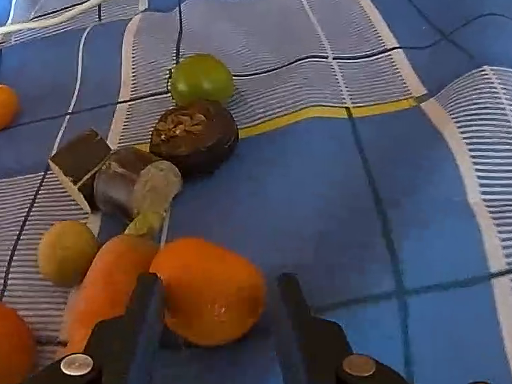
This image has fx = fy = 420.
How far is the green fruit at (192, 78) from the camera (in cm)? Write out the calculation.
Physical size ~ 3.3 cm
Edge pixels: (170, 80), (232, 77)
Size in pixels = sqrt((232 - 170)**2 + (80 - 77)**2) = 62 px
Distance from the camera = focal length * physical size / size in pixels = 420 * 3.3 / 62 = 22.4 cm
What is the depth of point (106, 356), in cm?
8.0
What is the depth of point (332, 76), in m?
0.225
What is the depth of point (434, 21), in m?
0.237
